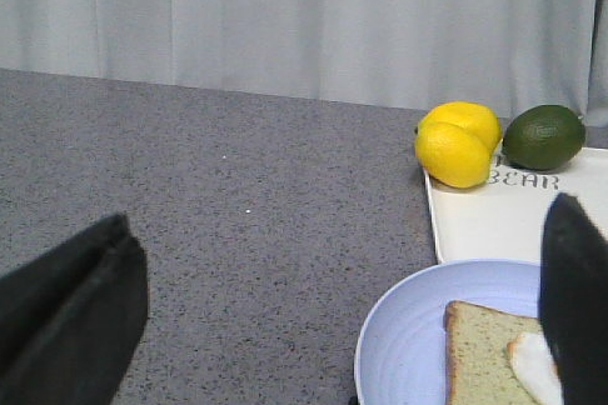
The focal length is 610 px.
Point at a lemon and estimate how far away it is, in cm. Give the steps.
Position in the image: (456, 158)
Opposite edges: (417, 137), (488, 173)
Size in the image = sqrt((488 - 417)^2 + (173 - 137)^2) = 80 px
Physical size: about 7.6 cm
Distance from the camera = focal length * physical size / size in the image = 610 * 7.6 / 80 = 58.0 cm
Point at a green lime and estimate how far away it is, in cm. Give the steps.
Position in the image: (546, 135)
Opposite edges: (503, 137), (584, 137)
Size in the image = 584 - 503 = 81 px
Physical size: about 8.1 cm
Distance from the camera = focal length * physical size / size in the image = 610 * 8.1 / 81 = 61.0 cm
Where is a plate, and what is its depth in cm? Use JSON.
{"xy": [400, 351], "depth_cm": 38.6}
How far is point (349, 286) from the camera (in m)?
0.453
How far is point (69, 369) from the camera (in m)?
0.077
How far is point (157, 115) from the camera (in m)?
0.690
